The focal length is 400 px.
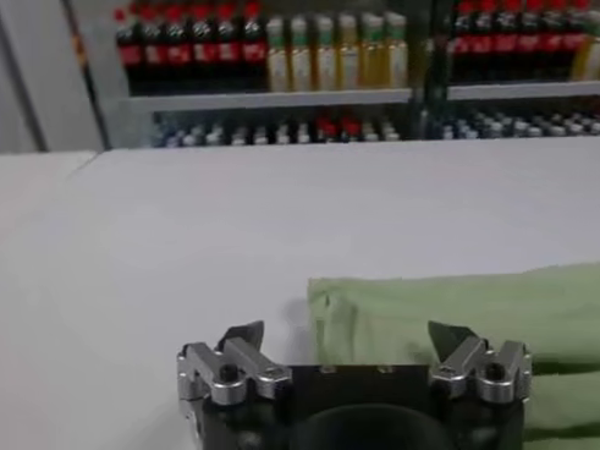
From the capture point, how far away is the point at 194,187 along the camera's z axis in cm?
48.6

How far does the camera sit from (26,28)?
1.72m

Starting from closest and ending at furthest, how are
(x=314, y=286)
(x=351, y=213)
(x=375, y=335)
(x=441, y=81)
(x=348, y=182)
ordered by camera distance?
(x=375, y=335), (x=314, y=286), (x=351, y=213), (x=348, y=182), (x=441, y=81)

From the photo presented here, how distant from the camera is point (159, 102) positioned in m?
1.25

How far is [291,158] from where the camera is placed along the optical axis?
550mm

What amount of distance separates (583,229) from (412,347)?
0.23 m

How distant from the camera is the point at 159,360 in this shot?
265 mm

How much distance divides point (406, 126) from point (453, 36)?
11.96 inches

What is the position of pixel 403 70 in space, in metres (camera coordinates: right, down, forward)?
(0.319, -0.472, 1.221)

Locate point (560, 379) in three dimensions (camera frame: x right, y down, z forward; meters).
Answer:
(0.156, 0.092, 0.229)

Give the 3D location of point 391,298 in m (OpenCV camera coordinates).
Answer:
(0.070, 0.056, 0.302)

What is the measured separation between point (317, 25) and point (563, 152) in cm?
88.2

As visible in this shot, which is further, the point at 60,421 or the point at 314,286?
the point at 314,286

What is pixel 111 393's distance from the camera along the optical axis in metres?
0.24

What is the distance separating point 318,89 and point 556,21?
74.3cm

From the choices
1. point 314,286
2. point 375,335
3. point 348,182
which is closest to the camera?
point 375,335

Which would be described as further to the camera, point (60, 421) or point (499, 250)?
point (499, 250)

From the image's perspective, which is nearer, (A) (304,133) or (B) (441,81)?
(B) (441,81)

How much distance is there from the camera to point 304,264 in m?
0.34

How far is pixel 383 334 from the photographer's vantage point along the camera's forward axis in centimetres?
27.3

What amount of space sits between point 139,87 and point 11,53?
92.5cm

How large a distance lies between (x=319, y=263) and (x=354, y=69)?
102.2 centimetres

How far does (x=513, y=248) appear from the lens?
1.143 feet
